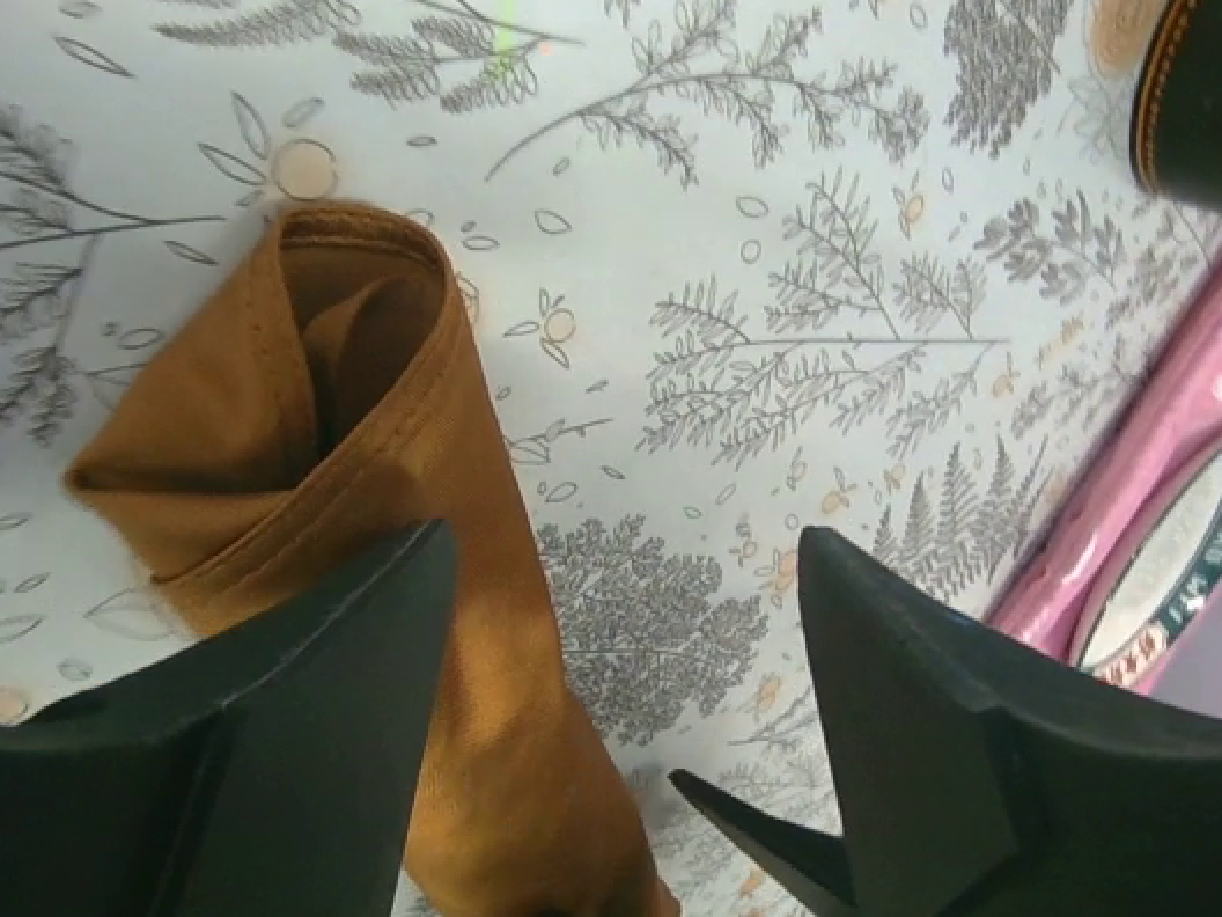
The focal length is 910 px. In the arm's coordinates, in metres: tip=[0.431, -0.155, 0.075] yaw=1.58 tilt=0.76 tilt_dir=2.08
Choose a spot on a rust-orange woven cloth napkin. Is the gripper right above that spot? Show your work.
Rust-orange woven cloth napkin: pixel (315, 415)
Where the gripper would land: (518, 465)
Error right in the image ~ -0.033 m
Error up in the image ~ 0.018 m
Image right, in the arm's axes = (cos(yaw), sin(yaw)) = (cos(1.58), sin(1.58)) = (-0.009, 1.000)
Image up, in the arm's axes = (-sin(yaw), cos(yaw)) = (-1.000, -0.009)
Move = error right * image right + error up * image up = -0.033 * (-0.009, 1.000) + 0.018 * (-1.000, -0.009) = (-0.018, -0.033) m
Goal = tip + move = (0.431, -0.155) + (-0.018, -0.033) = (0.413, -0.188) m
Distance to move = sqrt((-0.018)**2 + (-0.033)**2) = 0.038 m
Lined up (within 0.02 m)? 0.038 >= 0.02, so no
